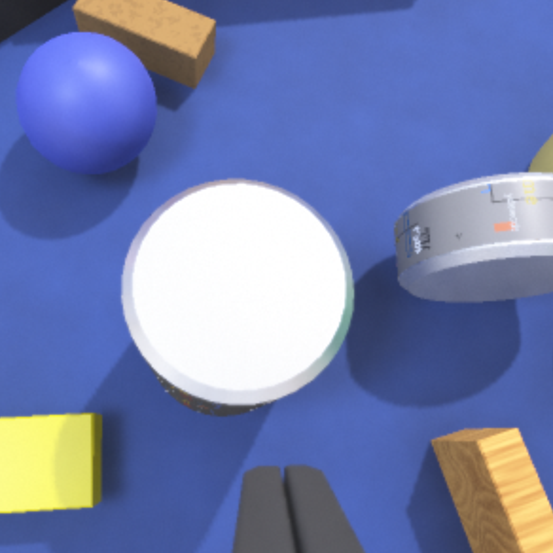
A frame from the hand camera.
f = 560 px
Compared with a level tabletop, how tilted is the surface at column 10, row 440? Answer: 0 deg
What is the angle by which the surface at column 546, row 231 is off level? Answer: 4 deg
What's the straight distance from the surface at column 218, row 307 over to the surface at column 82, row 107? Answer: 12.5 centimetres
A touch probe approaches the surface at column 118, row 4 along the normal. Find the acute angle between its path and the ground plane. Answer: 90 deg
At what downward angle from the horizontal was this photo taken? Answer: 72 deg
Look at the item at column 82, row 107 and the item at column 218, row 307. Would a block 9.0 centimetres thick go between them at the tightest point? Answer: no
